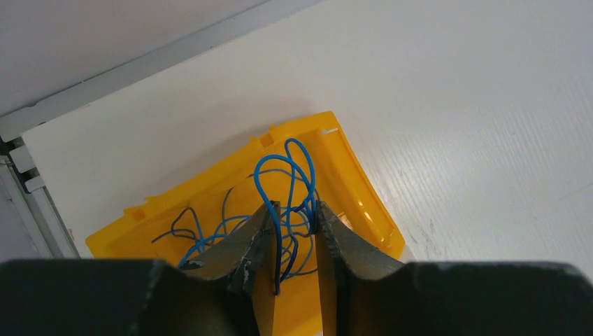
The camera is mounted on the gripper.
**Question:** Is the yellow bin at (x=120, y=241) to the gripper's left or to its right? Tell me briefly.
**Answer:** To reach the yellow bin at (x=120, y=241), the hand has to go left.

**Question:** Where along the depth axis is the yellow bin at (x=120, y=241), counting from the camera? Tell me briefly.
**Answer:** Relative to the camera, the yellow bin at (x=120, y=241) sits at a depth of 0.182 m.

